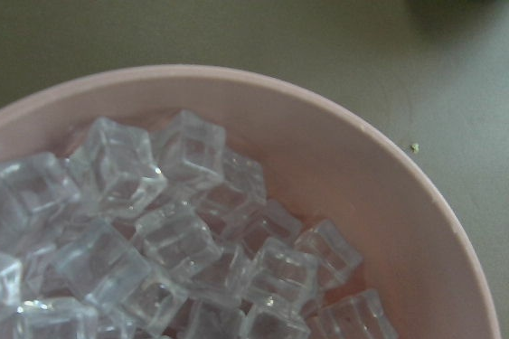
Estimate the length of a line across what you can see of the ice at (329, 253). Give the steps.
Actual size: about 2.7 cm
Opposite edges: (312, 228), (346, 279)
Size in pixels = sqrt((346 - 312)^2 + (279 - 228)^2) = 61 px
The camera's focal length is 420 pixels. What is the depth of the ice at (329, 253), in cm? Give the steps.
Depth = focal length * actual size / size in pixels = 420 * 2.7 / 61 = 18.6 cm
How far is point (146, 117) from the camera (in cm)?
13.6
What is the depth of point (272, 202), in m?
0.18
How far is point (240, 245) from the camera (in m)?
0.18
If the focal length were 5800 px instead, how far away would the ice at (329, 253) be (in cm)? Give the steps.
Depth = focal length * actual size / size in pixels = 5800 * 2.7 / 61 = 256.7 cm
